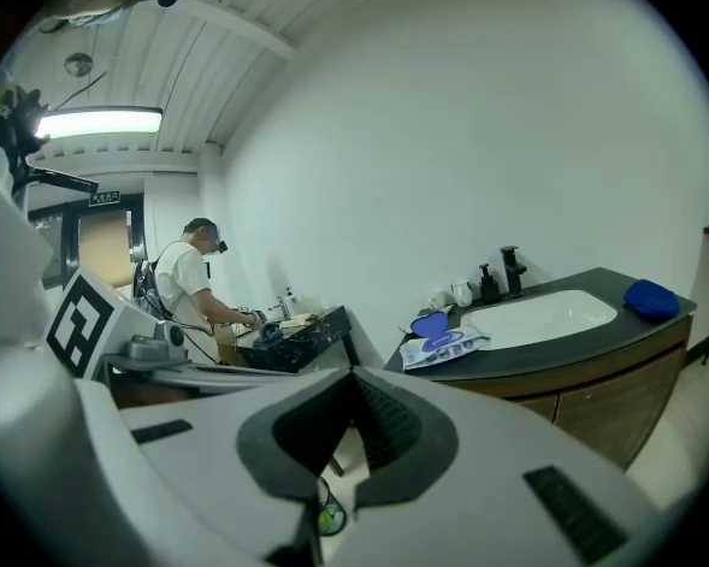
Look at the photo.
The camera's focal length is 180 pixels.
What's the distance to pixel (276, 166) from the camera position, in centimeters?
about 107 centimeters

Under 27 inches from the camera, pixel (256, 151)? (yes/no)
no

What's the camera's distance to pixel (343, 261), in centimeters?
about 95 centimeters

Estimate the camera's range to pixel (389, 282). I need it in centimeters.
about 85 centimeters

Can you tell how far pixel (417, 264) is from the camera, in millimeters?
about 766 millimeters

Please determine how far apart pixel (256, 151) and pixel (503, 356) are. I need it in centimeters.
about 182 centimeters

